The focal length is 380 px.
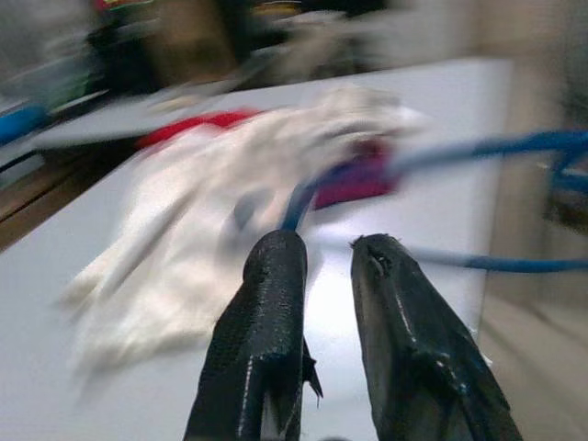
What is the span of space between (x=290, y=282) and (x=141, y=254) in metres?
0.35

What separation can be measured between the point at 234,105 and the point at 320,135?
18.59 inches

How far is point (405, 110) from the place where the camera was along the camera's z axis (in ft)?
1.94

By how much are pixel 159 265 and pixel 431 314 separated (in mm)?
356

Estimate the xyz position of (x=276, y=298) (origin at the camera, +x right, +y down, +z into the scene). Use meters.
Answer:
(-0.004, 0.014, 0.067)

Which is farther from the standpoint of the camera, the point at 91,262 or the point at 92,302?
the point at 91,262

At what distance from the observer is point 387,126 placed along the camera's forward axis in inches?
19.68

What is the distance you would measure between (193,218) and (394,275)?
34.9 cm

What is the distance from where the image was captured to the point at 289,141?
1.425 feet

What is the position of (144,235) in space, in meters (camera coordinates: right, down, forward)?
(-0.159, 0.014, 0.387)

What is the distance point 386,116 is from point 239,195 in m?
0.23

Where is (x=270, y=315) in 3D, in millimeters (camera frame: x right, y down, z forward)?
(-5, 16, 63)

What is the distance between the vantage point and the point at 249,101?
2.786ft

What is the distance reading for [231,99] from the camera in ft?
2.91

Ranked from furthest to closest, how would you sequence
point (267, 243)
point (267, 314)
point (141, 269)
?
point (141, 269) → point (267, 243) → point (267, 314)

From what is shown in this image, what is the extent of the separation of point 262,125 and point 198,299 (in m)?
0.23

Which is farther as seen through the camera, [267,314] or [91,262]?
[91,262]

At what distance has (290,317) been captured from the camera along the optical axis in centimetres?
6.4

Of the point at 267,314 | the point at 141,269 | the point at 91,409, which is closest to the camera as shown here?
the point at 267,314

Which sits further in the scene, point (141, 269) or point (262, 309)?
point (141, 269)

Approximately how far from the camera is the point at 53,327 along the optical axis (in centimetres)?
37.4

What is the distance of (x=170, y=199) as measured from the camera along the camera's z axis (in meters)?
0.42

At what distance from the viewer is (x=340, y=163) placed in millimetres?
452
